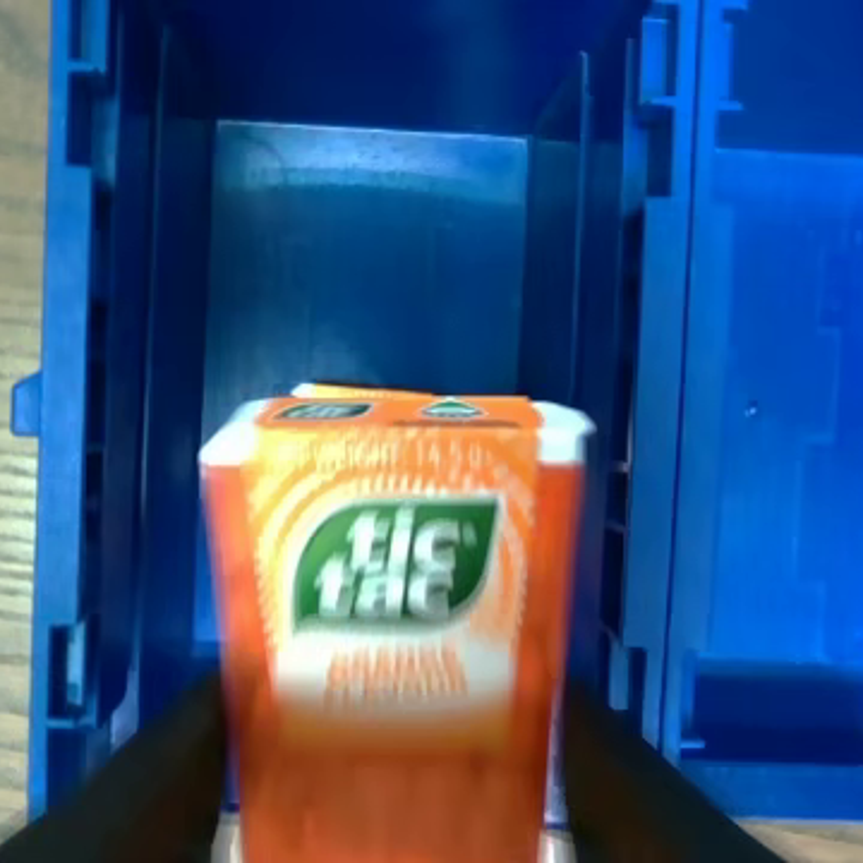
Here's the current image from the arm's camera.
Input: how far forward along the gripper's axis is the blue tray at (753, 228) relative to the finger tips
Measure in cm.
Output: roughly 14.1 cm
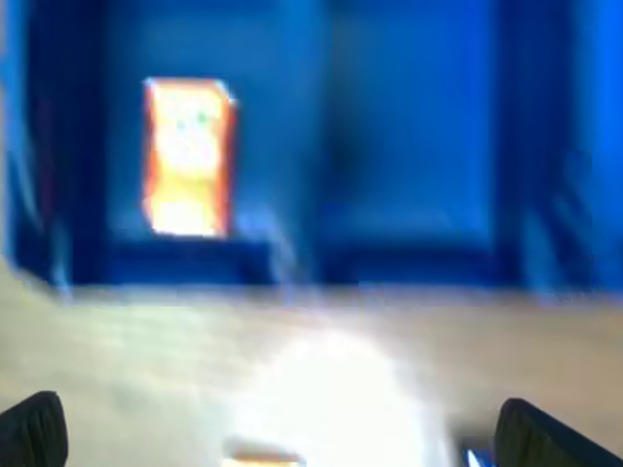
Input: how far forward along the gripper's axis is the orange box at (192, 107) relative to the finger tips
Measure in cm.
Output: roughly 16.0 cm
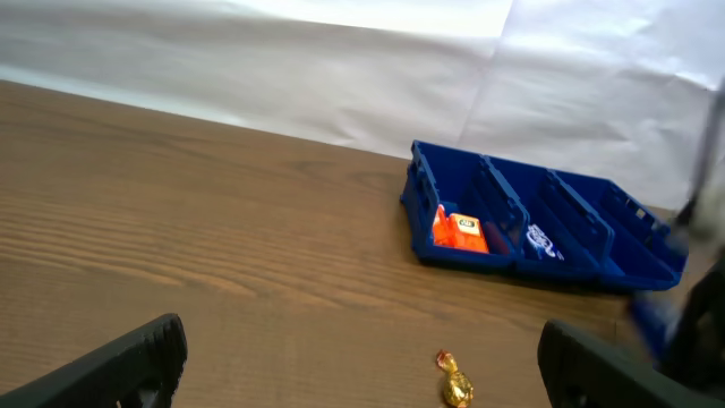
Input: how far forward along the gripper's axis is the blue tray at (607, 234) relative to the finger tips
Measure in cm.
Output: roughly 27.8 cm
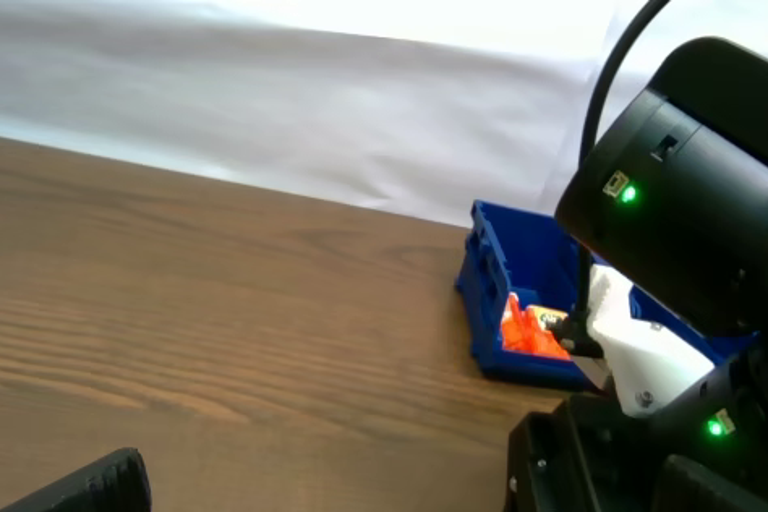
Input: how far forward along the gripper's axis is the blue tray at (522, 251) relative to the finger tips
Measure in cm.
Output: roughly 39.7 cm
